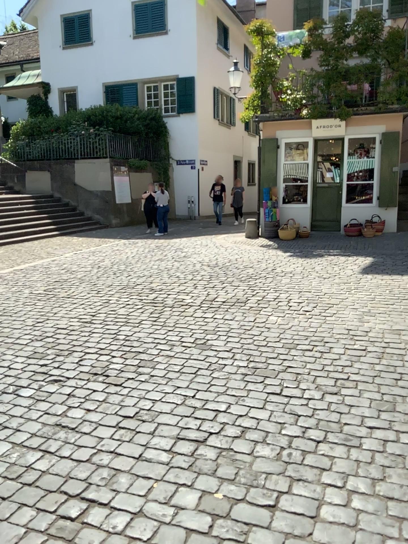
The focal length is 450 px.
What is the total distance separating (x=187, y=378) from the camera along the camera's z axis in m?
3.60

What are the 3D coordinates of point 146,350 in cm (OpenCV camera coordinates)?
(-55, 75, 423)

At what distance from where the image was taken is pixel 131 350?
425cm

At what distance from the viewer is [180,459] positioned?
255cm

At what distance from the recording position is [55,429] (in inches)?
115

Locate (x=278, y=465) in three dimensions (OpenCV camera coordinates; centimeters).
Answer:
(40, 106, 245)

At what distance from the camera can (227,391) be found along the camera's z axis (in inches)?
130

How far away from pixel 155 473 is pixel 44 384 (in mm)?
1536

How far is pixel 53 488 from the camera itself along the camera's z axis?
2346mm

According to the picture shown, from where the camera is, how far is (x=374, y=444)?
260 cm

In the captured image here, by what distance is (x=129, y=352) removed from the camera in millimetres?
4207

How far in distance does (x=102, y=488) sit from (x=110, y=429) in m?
0.57

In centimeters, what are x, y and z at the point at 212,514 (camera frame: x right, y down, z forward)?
(4, 115, 213)

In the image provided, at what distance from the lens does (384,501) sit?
7.09 feet

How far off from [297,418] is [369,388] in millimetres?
705

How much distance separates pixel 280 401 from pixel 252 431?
1.37 ft
